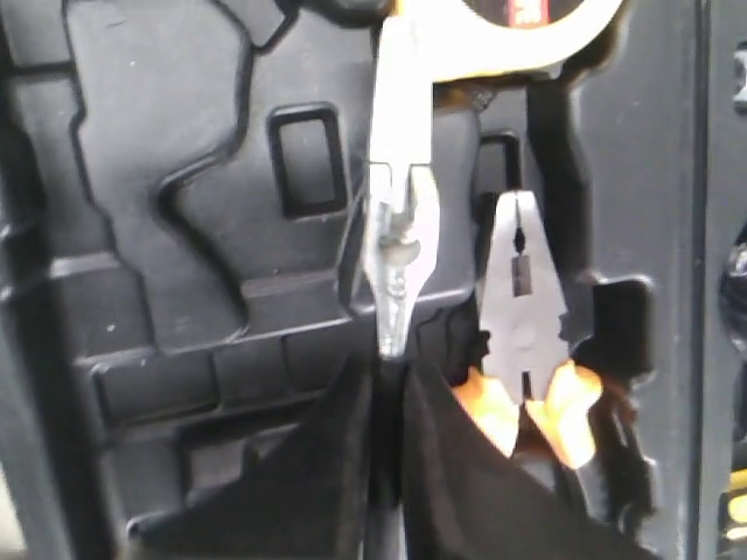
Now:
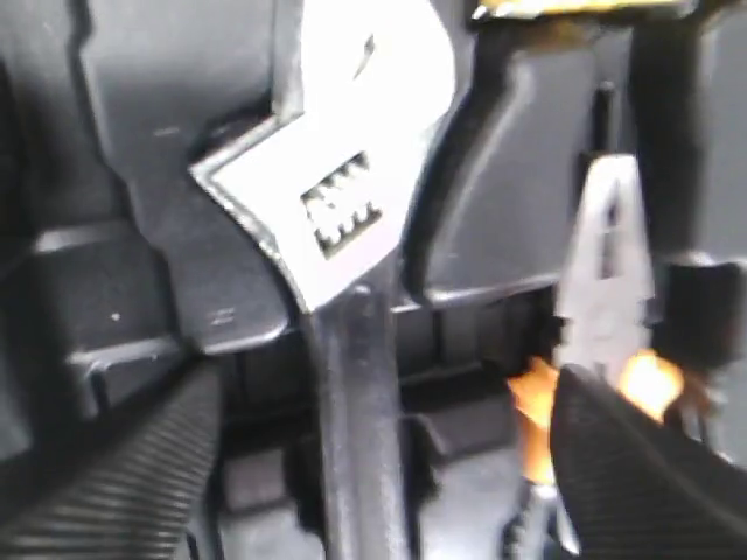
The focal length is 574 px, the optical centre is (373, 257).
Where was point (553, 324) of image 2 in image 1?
[483, 338]
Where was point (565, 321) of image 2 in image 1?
[489, 334]
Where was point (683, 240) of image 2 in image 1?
[580, 261]
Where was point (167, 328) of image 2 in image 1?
[147, 336]
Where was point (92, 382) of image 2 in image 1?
[94, 381]
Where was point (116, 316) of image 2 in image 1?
[111, 328]
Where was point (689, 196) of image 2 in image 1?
[579, 224]
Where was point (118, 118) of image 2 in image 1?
[105, 175]
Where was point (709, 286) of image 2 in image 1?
[616, 302]
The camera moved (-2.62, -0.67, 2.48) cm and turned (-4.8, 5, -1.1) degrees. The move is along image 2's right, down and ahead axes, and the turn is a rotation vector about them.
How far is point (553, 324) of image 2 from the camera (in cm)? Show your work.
In image 1: (483, 338)
Lens distortion: small
With the camera's turn undone = (483, 338) rotated by (4.8, -5, 1.1) degrees = (430, 290)
Parallax in x = 430 - 553 = -123 px
Pixels from centre = 430 - 373 = 57 px
Depth = (focal length · move right - pixels from centre · move ahead) / parallax = (574 · (-2.62) - 57 · 2.48) / (-123) = (-1503.88 - 141.36) / (-123) = -1645.24 / (-123) = 13.4 cm
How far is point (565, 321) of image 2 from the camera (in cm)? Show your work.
In image 1: (489, 334)
Lens distortion: small
With the camera's turn undone = (489, 334) rotated by (4.8, -5, 1.1) degrees = (436, 286)
Parallax in x = 436 - 565 = -129 px
Pixels from centre = 436 - 373 = 63 px
Depth = (focal length · move right - pixels from centre · move ahead) / parallax = (574 · (-2.62) - 63 · 2.48) / (-129) = (-1503.88 - 156.24) / (-129) = -1660.12 / (-129) = 12.9 cm
